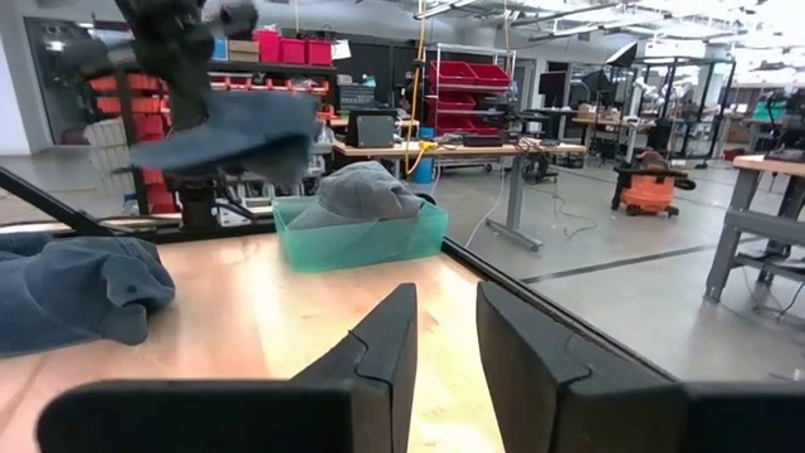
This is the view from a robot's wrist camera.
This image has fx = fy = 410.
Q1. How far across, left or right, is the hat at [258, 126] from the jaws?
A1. Left: 146 millimetres

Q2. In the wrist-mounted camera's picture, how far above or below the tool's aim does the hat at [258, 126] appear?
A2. Up: 13 millimetres

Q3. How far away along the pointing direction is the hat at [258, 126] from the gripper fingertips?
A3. 287 millimetres

